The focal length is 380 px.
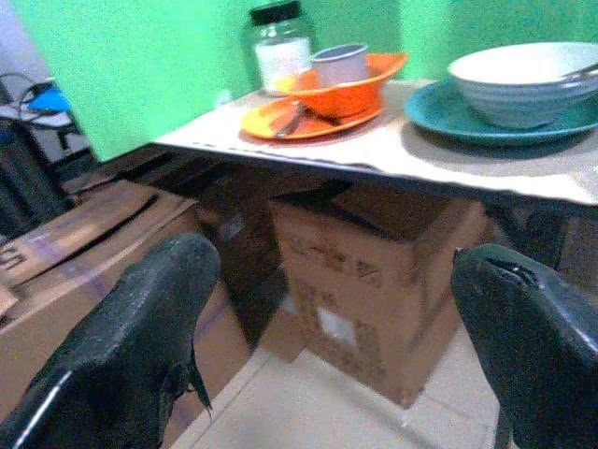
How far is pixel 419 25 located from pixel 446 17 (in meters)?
0.041

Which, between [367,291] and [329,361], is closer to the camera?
[367,291]

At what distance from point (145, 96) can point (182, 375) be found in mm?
625

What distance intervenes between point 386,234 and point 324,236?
0.136 meters

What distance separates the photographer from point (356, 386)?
0.891 metres

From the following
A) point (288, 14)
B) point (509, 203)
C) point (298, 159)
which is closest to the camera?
point (509, 203)

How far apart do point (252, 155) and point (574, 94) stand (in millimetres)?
350

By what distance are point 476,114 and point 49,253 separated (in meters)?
0.763

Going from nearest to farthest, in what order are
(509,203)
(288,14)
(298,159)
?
(509,203), (298,159), (288,14)

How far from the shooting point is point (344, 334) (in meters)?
0.840

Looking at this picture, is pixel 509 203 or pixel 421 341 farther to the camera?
pixel 421 341

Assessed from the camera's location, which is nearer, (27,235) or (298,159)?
(298,159)

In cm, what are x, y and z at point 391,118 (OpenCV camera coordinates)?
(11.8, -14.5, 50.4)

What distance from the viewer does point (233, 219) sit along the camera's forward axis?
1081mm

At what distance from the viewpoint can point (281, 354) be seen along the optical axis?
39.22 inches

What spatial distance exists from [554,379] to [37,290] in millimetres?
748

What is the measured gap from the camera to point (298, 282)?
846 mm

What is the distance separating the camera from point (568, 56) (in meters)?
0.408

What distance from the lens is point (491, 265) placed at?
8.1 centimetres

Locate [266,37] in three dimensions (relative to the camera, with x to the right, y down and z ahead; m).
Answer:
(-0.062, -0.330, 0.659)

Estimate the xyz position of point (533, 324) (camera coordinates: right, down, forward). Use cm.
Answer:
(4.1, 1.7, 6.7)

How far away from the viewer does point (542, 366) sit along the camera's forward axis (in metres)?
0.065

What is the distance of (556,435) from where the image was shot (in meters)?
0.062
